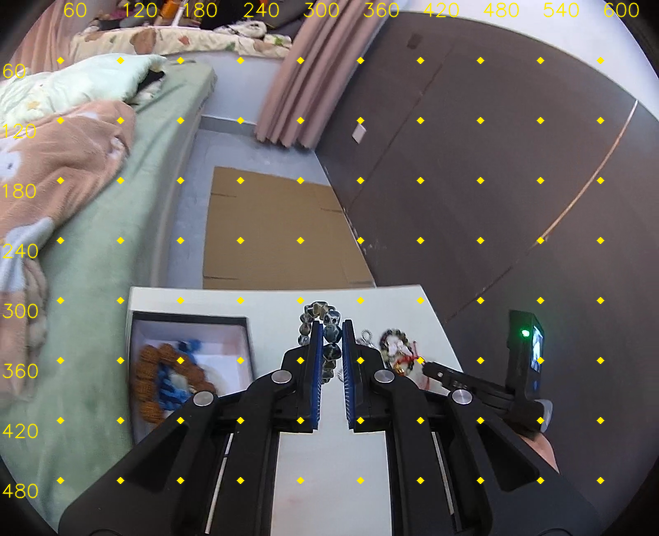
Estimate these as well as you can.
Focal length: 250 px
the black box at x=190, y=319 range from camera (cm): 19.0
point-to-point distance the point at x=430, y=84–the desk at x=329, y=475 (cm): 123.5
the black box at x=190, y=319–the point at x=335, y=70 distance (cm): 157.1
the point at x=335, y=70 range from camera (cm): 119.1
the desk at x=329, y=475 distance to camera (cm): 19.1
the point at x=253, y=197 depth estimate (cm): 112.3
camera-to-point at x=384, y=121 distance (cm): 107.7
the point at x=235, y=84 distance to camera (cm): 118.3
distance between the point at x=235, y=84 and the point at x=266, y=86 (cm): 19.3
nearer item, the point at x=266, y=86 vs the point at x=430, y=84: point at x=430, y=84
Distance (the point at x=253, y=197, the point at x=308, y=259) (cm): 40.9
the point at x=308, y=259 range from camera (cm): 102.4
